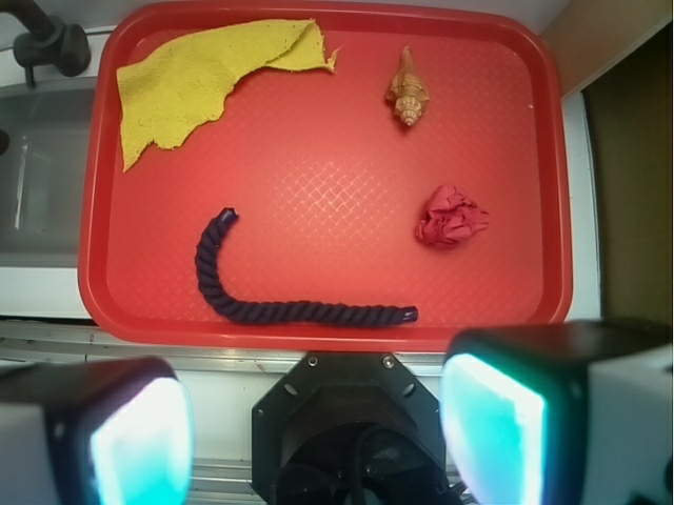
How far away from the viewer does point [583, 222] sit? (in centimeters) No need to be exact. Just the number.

32

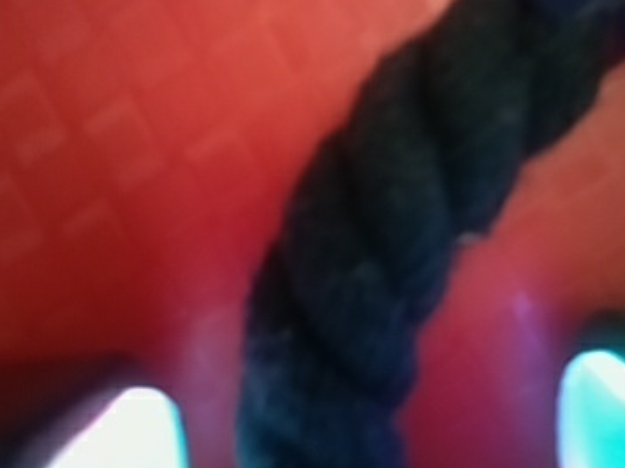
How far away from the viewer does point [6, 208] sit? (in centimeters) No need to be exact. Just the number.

7

